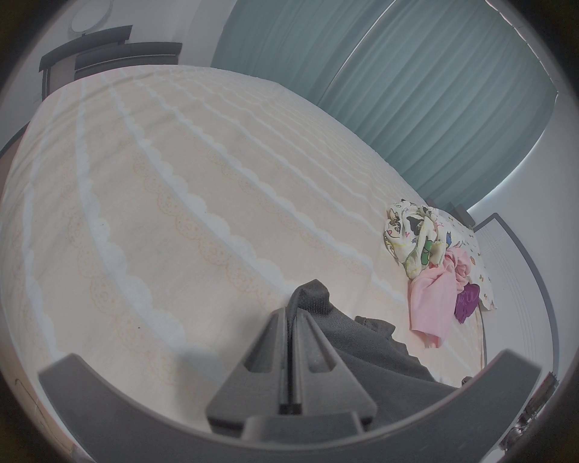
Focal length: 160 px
(1) In this image, which is closer: the spot at pixel 406,108 or the spot at pixel 386,262?
Solution: the spot at pixel 386,262
(2) Give me the depth of the spot at pixel 248,179.
Solution: roughly 16.8 centimetres
(3) Depth to the spot at pixel 204,108, please.
Solution: roughly 22.2 centimetres
(4) Who's farther from the camera here, the spot at pixel 334,281 or the spot at pixel 245,144?
Solution: the spot at pixel 245,144
